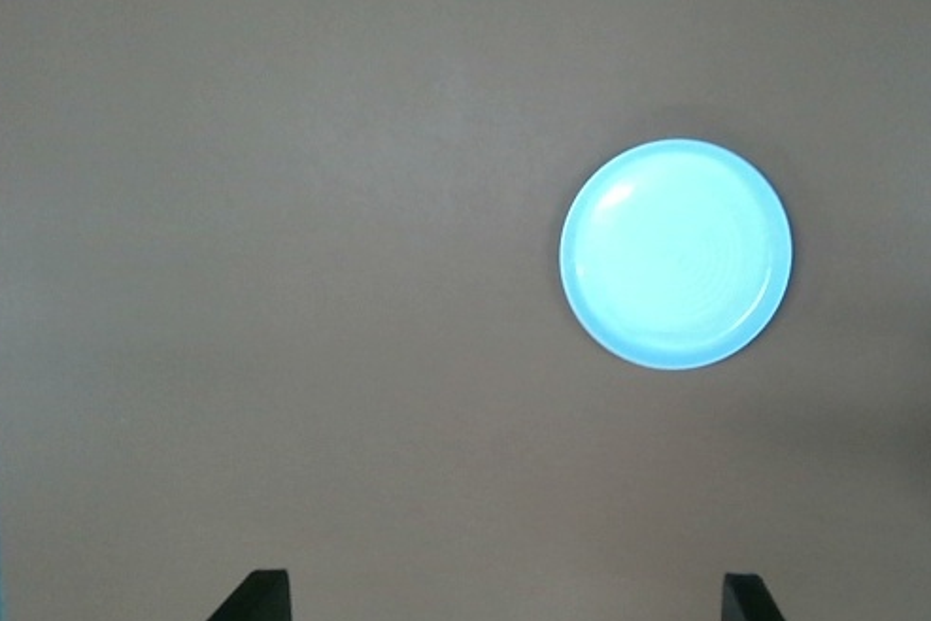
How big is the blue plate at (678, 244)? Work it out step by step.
Real size ≈ 18.6 cm
Edge pixels: (677, 140), (677, 369)
Size in the image = 369 − 140 = 229 px
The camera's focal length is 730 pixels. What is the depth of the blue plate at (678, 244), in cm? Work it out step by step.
Depth = focal length × real size / size in the image = 730 × 18.6 / 229 = 59.3 cm
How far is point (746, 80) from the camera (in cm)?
58.0
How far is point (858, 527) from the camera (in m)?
0.617
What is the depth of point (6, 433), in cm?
76.0
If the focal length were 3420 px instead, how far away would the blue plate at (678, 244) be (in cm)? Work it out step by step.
Depth = focal length × real size / size in the image = 3420 × 18.6 / 229 = 277.8 cm
